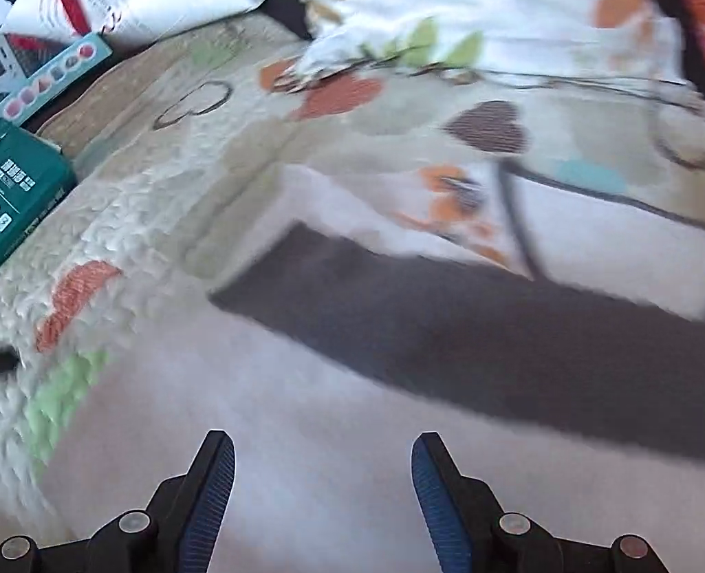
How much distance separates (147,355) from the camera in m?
0.234

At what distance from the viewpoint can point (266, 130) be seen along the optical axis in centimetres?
38.8

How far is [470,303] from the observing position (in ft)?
0.699

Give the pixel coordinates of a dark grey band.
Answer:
(536, 352)

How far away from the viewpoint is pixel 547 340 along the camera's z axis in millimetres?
188

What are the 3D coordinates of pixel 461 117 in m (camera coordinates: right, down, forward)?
(0.095, -0.146, 0.337)

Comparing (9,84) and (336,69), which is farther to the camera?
(9,84)

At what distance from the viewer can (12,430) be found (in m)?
0.212

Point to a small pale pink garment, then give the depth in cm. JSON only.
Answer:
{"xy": [398, 407], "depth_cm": 18.4}

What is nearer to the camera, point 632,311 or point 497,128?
point 632,311

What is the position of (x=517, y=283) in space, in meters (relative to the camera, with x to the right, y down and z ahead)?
(0.089, -0.003, 0.216)

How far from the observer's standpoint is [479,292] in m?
0.216

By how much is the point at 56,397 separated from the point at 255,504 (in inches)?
6.43

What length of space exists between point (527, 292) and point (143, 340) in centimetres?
22.9

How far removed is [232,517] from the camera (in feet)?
0.526

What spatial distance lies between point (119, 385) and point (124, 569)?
191mm

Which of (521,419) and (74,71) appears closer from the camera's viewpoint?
(521,419)

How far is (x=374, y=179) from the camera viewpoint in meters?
0.308

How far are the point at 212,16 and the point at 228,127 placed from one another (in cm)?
32.4
